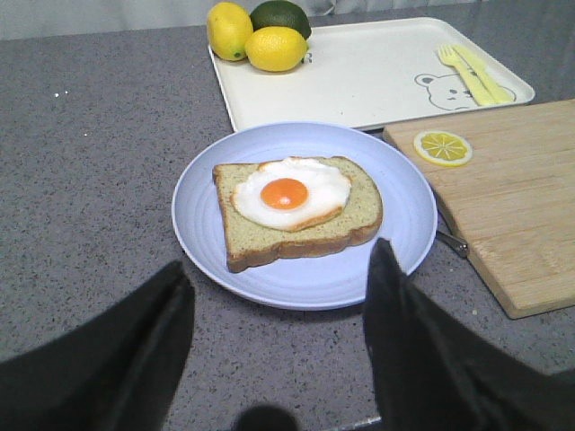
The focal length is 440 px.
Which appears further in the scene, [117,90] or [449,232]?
[117,90]

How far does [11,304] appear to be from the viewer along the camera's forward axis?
0.335 meters

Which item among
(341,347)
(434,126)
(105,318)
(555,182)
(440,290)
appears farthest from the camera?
(434,126)

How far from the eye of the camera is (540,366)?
30.4cm

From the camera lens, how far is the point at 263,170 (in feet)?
1.334

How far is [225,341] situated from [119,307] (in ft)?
0.799

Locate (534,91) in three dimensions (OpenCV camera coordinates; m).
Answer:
(0.320, -0.136, 0.579)

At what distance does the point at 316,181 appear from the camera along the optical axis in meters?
0.391

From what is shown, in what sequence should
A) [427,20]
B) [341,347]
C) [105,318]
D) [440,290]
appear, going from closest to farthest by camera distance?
[105,318]
[341,347]
[440,290]
[427,20]

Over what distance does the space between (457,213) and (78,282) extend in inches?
12.65

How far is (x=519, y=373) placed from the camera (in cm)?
7.2

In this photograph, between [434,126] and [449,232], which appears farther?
[434,126]

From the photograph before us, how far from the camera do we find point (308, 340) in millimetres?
318

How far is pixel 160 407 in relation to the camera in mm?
93

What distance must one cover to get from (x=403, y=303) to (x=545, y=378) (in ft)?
0.102

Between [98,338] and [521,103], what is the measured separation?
565 mm

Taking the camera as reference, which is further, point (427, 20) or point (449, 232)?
point (427, 20)

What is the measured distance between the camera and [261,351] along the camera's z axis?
1.021ft

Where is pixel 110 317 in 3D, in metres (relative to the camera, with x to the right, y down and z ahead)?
(-0.034, 0.023, 0.084)

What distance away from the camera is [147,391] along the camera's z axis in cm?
8.5

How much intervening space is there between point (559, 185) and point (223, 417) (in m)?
0.358

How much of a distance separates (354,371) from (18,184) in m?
0.360

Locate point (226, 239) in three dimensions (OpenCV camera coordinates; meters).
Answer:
(-0.050, 0.036, 0.360)
